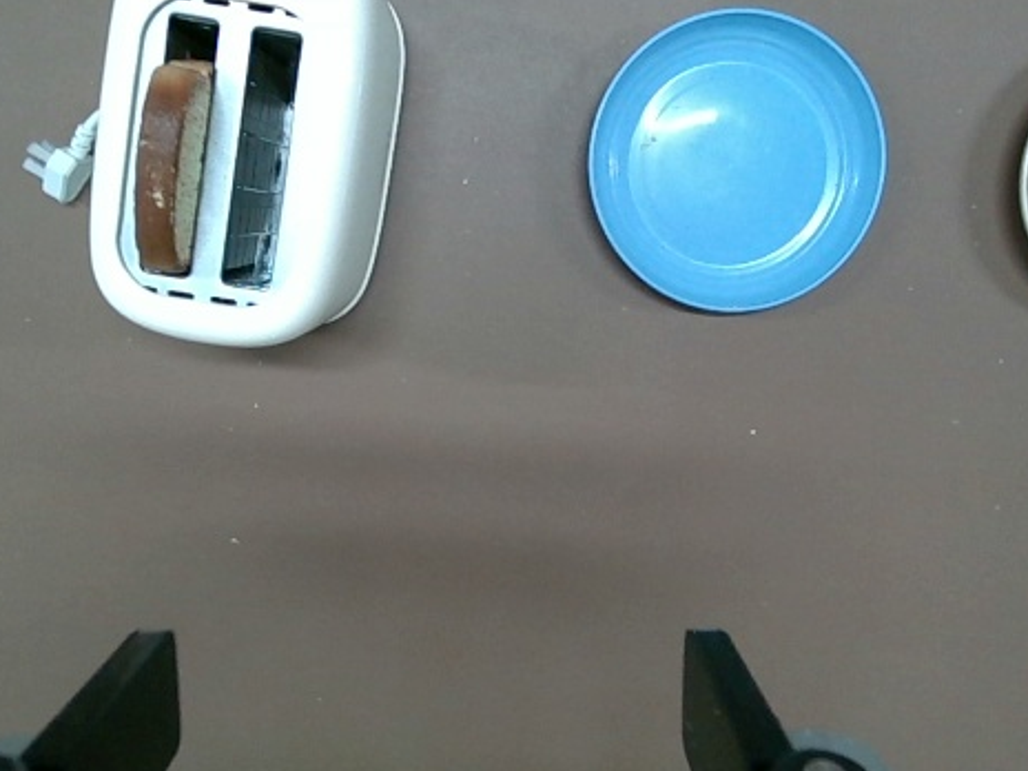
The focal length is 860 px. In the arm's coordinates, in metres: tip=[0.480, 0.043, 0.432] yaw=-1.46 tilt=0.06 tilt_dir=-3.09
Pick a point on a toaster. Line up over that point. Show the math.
Toaster: pixel (242, 116)
Going straight down, the gripper lands at: (476, 318)
Error right in the image ≈ -0.114 m
Error up in the image ≈ 0.127 m
Image right, in the arm's axes = (cos(yaw), sin(yaw)) = (cos(-1.46), sin(-1.46)) = (0.111, -0.994)
Image up, in the arm's axes = (-sin(yaw), cos(yaw)) = (0.994, 0.111)
Move = error right * image right + error up * image up = -0.114 * (0.111, -0.994) + 0.127 * (0.994, 0.111) = (0.114, 0.127) m
Target = tip + move = (0.480, 0.043) + (0.114, 0.127) = (0.594, 0.170) m
Length of the move = sqrt(0.114^2 + 0.127^2) = 0.171 m
Lined up already (within 0.02 m)? 0.171 >= 0.02, so no
